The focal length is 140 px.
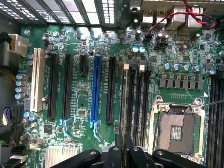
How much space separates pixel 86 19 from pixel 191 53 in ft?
0.50

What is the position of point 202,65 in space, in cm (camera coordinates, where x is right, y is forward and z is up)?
(12.8, 19.3, 2.8)

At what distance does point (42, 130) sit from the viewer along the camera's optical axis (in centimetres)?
19.9

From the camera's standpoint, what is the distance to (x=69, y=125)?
0.20 metres

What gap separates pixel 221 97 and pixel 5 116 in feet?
0.93

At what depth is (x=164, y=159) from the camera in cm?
8.6

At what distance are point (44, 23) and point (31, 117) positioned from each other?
0.14 meters

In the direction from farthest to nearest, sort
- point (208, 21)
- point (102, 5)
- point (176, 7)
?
point (208, 21), point (176, 7), point (102, 5)

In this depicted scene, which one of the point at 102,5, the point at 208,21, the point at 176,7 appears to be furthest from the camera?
the point at 208,21

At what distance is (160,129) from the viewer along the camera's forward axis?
0.635 ft

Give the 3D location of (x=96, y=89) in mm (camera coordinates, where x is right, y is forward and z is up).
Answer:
(-21, 191, -5)

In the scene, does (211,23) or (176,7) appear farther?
(211,23)

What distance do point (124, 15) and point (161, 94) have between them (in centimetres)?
12.1

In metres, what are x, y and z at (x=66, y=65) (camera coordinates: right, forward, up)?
(-0.063, 0.192, 0.027)

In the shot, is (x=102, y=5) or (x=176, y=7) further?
(x=176, y=7)

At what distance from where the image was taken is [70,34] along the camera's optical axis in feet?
0.65

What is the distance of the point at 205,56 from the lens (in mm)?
193

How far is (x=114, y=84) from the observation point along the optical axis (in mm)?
194

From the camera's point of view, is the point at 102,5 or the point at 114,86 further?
the point at 114,86

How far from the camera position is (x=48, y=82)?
0.20m

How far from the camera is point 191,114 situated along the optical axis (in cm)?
19.2

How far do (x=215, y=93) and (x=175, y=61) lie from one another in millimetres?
72
